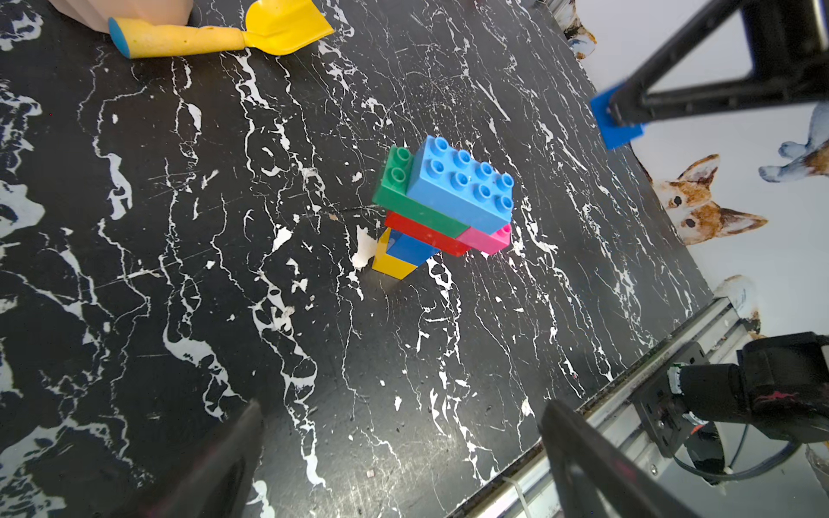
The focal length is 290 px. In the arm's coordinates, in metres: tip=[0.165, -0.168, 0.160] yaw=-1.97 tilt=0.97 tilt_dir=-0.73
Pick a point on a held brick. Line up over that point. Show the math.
Held brick: at (618, 136)
Where the gripper would land: (321, 402)
Offset right in the image ≈ 0.124 m
Offset up in the image ≈ 0.136 m
Image right, in the arm's axes = (cos(yaw), sin(yaw)) = (cos(-1.97), sin(-1.97)) = (-0.389, -0.921)
Image up, in the arm's axes = (-sin(yaw), cos(yaw)) = (0.921, -0.389)
Move = offset right × image right + offset up × image up = 0.124 × (-0.389, -0.921) + 0.136 × (0.921, -0.389) = (0.077, -0.167) m
Target = tip + move = (0.165, -0.168) + (0.077, -0.167) = (0.242, -0.335) m
Length of the move = √(0.077² + (-0.167)²) = 0.184 m
Already lined up (within 0.02 m)? 0.184 ≥ 0.02, so no
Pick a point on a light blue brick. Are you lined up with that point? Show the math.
Light blue brick: at (462, 184)
Where the gripper would land: (321, 402)
Offset right in the image ≈ 0.040 m
Offset up in the image ≈ 0.106 m
Image right, in the arm's axes = (cos(yaw), sin(yaw)) = (cos(-1.97), sin(-1.97)) = (-0.389, -0.921)
Image up, in the arm's axes = (-sin(yaw), cos(yaw)) = (0.921, -0.389)
Move = offset right × image right + offset up × image up = 0.040 × (-0.389, -0.921) + 0.106 × (0.921, -0.389) = (0.082, -0.078) m
Target = tip + move = (0.165, -0.168) + (0.082, -0.078) = (0.247, -0.246) m
Length of the move = √(0.082² + (-0.078)²) = 0.113 m
Lined up (within 0.02 m)? 0.113 ≥ 0.02, so no
